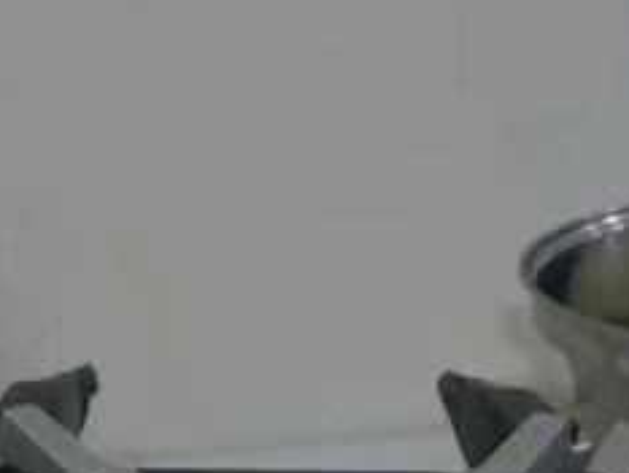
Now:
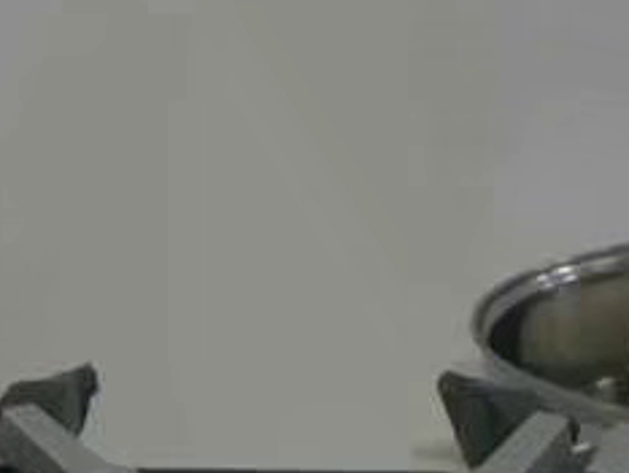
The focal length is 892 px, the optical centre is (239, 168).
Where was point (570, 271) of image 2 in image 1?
[618, 221]
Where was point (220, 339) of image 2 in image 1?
[262, 293]
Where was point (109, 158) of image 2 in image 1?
[153, 114]
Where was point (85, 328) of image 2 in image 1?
[129, 282]
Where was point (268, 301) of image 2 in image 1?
[310, 256]
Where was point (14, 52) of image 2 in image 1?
[59, 10]
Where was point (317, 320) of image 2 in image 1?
[359, 275]
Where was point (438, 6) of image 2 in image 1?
out of view
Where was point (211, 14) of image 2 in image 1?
out of view
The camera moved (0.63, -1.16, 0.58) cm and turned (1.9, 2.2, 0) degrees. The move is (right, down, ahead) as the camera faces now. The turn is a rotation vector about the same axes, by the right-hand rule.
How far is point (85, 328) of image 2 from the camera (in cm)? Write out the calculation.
Same point in image 1: (129, 282)
Lens distortion: small
Corrected for the turn = (129, 282) rotated by (-1.9, -2.2, 0) degrees = (93, 313)
Shift in y = 313 − 328 = -15 px
Pixels from centre = 313 − 168 = 145 px
Depth = (focal length × move down − pixels from centre × move ahead) / shift = (892 × (-1.16) − 145 × 0.58) / (-15) = (-1034.72 − 84.1) / (-15) = -1118.82 / (-15) = 74.6 cm
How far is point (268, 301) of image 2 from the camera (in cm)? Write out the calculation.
Same point in image 1: (310, 256)
Lens distortion: small
Corrected for the turn = (310, 256) rotated by (-1.9, -2.2, 0) degrees = (276, 286)
Shift in y = 286 − 301 = -15 px
Pixels from centre = 286 − 168 = 118 px
Depth = (focal length × move down − pixels from centre × move ahead) / shift = (892 × (-1.16) − 118 × 0.58) / (-15) = (-1034.72 − 68.44) / (-15) = -1103.16 / (-15) = 73.5 cm
